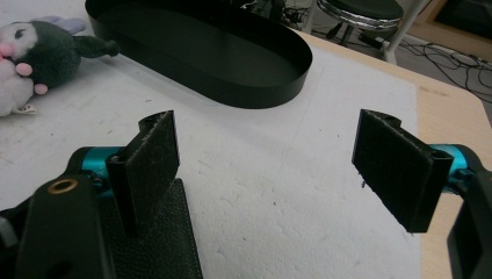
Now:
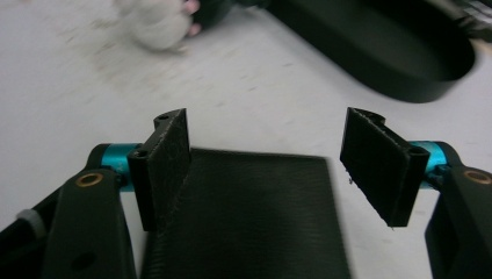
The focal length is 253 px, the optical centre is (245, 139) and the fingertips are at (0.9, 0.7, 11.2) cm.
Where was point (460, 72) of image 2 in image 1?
[304, 68]
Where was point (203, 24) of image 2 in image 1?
[49, 82]
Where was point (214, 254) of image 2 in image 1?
out of view
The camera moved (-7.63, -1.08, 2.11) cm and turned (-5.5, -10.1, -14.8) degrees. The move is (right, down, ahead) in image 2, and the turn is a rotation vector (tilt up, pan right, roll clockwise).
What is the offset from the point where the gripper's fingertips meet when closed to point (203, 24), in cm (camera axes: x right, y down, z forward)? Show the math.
In image 1: (49, 82)
Lens distortion: small
With the camera's turn undone = (49, 82) rotated by (5.5, 10.1, 14.8) degrees = (129, 24)
Shift in x = 129 - 203 = -74 px
Pixels from centre = 129 - 245 = -116 px
Depth = (focal length × move right - pixels from centre × move ahead) / shift = (253 × (-7.63) - (-116) × 2.11) / (-74) = (-1930.39 - (-244.76)) / (-74) = -1685.63 / (-74) = 22.8 cm
Right of the camera = (x - centre x) × depth / focal length = (203 - 245) × 22.8 / 253 = -3.8 cm
Down from the camera = (y - centre y) × depth / focal length = (24 - 139) × 22.8 / 253 = -10.4 cm
Offset = (right, down, depth) - fingertips = (-3.8, -10.4, 22.8) - (0.9, 0.7, 11.2) = (-4.7, -11.1, 11.6) cm
Between the fingers? no
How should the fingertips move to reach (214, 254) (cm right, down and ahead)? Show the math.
In image 1: out of view, so can't triangulate
Estimated depth ≈ 13.7 cm
Right of the camera = (x - centre x) × depth / focal length = (214 - 245) × 13.7 / 253 = -1.7 cm
Down from the camera = (y - centre y) × depth / focal length = (254 - 139) × 13.7 / 253 = 6.2 cm
Offset = (right, down, depth) - fingertips = (-1.7, 6.2, 13.7) - (0.9, 0.7, 11.2) = (-2.6, 5.5, 2.5) cm
Between the fingers? no
